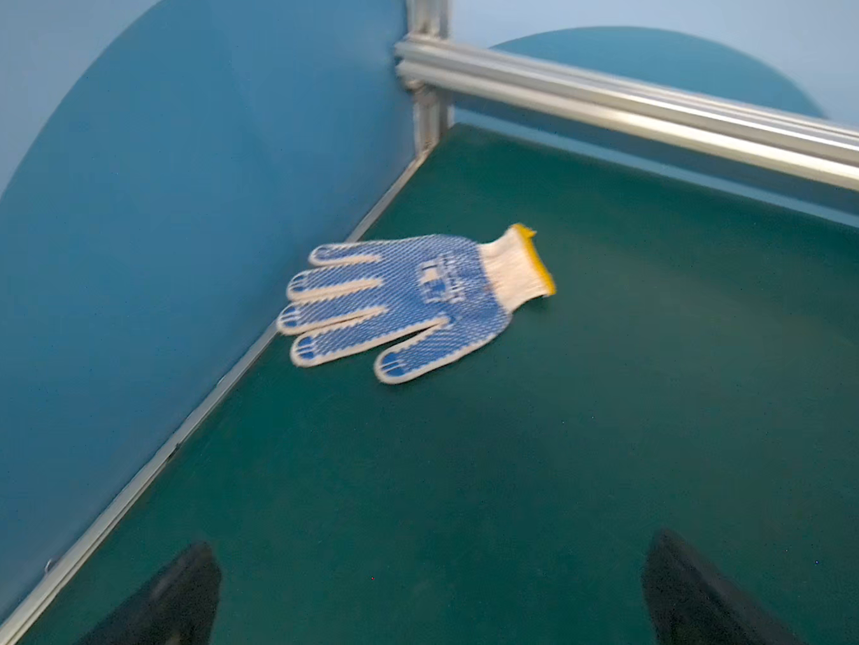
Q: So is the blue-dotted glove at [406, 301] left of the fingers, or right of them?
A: left
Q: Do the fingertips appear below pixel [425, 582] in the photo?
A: no
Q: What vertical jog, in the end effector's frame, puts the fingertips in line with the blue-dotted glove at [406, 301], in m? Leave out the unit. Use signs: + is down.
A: 0.068
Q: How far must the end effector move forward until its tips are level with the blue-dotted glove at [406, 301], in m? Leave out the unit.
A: 0.233
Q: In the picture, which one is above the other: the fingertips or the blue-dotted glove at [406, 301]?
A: the blue-dotted glove at [406, 301]
